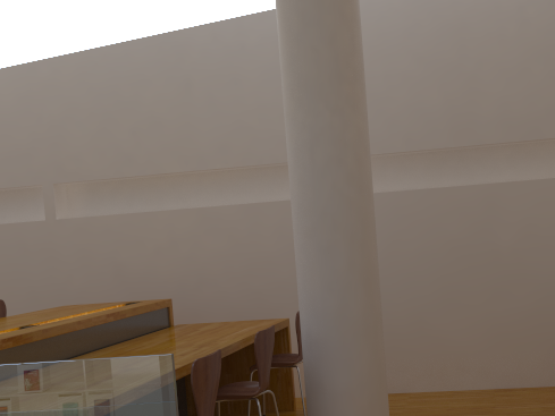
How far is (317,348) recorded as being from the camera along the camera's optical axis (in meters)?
5.04

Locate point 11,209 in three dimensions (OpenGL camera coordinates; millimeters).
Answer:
(-2005, -14, -7704)

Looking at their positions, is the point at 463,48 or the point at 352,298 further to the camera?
the point at 463,48

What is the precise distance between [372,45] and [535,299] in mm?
2024

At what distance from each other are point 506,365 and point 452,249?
33.8 inches

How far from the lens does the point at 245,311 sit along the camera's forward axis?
23.2 feet

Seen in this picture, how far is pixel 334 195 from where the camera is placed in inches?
197

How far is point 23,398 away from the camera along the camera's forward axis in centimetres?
340

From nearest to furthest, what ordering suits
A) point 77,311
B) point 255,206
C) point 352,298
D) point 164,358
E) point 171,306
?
point 164,358 < point 352,298 < point 77,311 < point 171,306 < point 255,206

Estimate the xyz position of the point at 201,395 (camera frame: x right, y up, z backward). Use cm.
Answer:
(-30, -73, -388)

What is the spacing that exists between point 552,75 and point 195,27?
2456mm

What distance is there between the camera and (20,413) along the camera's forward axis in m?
3.40

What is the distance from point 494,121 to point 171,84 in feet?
7.39

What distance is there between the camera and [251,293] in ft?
23.1

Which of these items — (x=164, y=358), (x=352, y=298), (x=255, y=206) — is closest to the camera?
(x=164, y=358)

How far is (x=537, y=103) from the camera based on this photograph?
6629 mm

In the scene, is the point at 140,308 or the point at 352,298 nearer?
the point at 352,298

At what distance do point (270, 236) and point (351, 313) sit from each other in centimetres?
210

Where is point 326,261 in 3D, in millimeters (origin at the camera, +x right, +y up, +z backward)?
(244, -267, -5007)

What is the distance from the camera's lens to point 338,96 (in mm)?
5027

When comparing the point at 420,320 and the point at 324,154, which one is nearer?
the point at 324,154

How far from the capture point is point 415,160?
23.0ft

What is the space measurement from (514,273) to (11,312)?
12.0 ft
